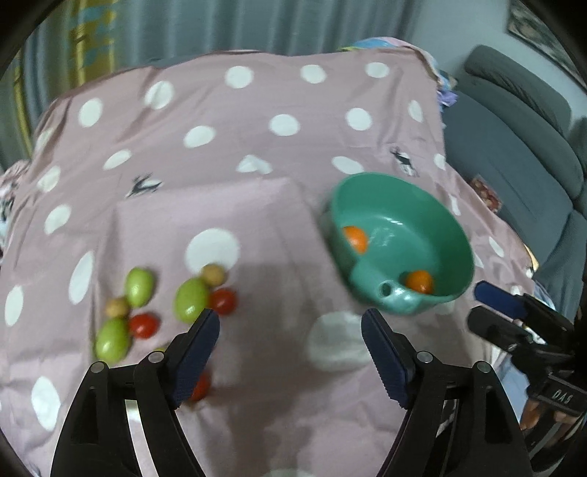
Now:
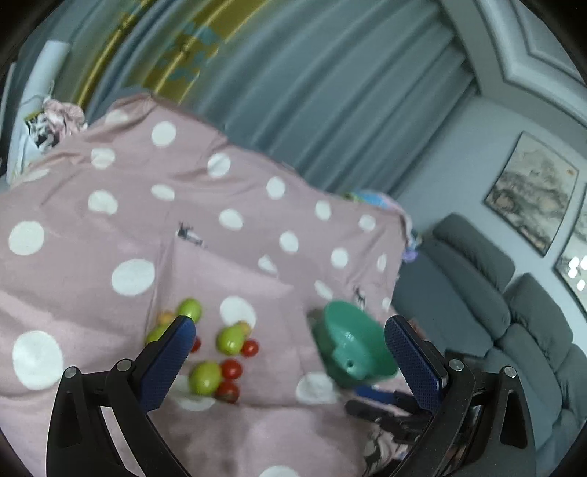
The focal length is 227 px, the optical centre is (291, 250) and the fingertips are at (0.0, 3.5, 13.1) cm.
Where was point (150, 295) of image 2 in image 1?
[93, 289]
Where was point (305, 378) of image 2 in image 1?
[317, 325]
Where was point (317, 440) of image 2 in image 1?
[340, 429]
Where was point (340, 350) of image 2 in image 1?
[365, 266]
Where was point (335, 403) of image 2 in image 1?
[369, 358]
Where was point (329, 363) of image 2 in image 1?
[352, 288]
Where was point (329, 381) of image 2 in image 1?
[355, 324]
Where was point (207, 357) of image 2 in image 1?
[170, 336]
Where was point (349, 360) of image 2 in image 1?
[383, 283]
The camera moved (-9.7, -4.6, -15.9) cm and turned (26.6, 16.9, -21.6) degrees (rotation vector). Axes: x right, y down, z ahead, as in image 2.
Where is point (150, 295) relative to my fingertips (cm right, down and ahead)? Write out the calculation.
Same point in image 1: (93, 289)
Lens distortion: too large to triangulate
Estimated depth ~ 24.4 cm
Right of the camera ~ -17.9 cm
Down from the camera ~ 5.7 cm
Offset = (right, down, depth) - fingertips = (-17.9, 5.7, 24.4) - (0.0, 3.5, 13.1) = (-17.9, 2.2, 11.3) cm
Is that point where the fingertips would close? no
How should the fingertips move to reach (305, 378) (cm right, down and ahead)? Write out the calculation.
Same point in image 1: (317, 325)
Lens distortion: noticeable, but triangulation still works here
With the camera's turn undone = (317, 325) rotated by (-26.6, -16.9, 21.6) degrees = (180, 471)
Shift in x = 180 - 305 = -125 px
Pixels from centre = 180 - 291 = -111 px
Depth = (focal length * move right - pixels from centre * move ahead) / shift = (227 * (-9.7) - (-111) * (-15.9)) / (-125) = (-2201.9 - 1764.9) / (-125) = -3966.8 / (-125) = 31.7 cm
Right of the camera ~ 2.1 cm
Down from the camera ~ 20.3 cm
Offset = (right, down, depth) - fingertips = (2.1, 20.3, 31.7) - (0.0, 3.5, 13.1) = (2.1, 16.8, 18.6) cm
Is that point where the fingertips would close? no
